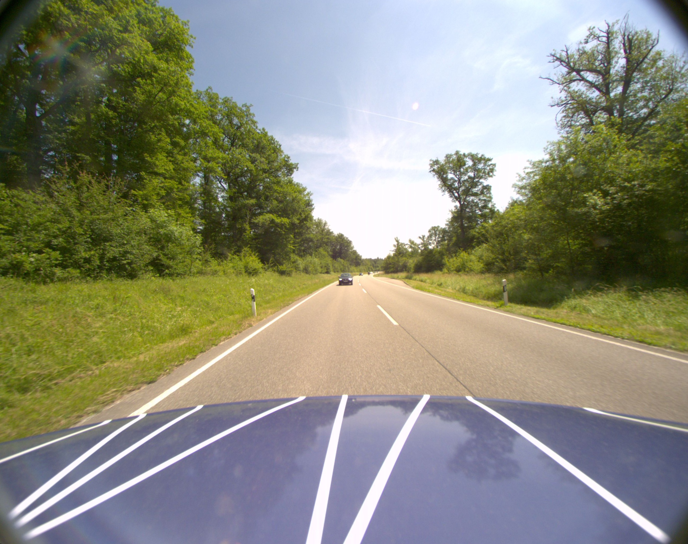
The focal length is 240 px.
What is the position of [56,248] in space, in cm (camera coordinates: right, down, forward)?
(-1061, -97, 887)

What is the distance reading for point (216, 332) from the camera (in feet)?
24.2

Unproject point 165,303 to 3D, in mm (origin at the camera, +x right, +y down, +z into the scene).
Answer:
(-7569, 1194, 10146)

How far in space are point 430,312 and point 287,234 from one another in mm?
30394

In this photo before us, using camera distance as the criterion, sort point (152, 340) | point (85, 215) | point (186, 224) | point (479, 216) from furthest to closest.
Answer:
point (479, 216) → point (186, 224) → point (85, 215) → point (152, 340)

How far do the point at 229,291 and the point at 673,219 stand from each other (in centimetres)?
2289

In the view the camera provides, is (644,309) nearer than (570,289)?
Yes

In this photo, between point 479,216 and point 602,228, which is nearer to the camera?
point 602,228

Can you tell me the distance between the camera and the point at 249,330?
737 cm

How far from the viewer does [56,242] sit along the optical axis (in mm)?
8855

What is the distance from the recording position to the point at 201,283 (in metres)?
15.3

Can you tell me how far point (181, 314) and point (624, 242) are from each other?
19.7m

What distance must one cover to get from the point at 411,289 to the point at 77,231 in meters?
19.9

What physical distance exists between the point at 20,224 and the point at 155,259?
594 centimetres

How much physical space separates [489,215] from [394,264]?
110ft

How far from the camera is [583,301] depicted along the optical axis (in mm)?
9826

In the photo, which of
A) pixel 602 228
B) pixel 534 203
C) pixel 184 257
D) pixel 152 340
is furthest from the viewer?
pixel 184 257

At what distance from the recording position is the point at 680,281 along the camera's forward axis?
9578 mm

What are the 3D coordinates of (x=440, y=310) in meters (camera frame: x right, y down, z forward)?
(3.84, 1.44, 9.74)

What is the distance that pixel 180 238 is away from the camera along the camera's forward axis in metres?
15.0

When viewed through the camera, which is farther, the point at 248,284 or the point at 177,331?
the point at 248,284

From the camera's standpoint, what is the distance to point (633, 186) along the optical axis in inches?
396

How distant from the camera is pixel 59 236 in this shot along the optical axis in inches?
360
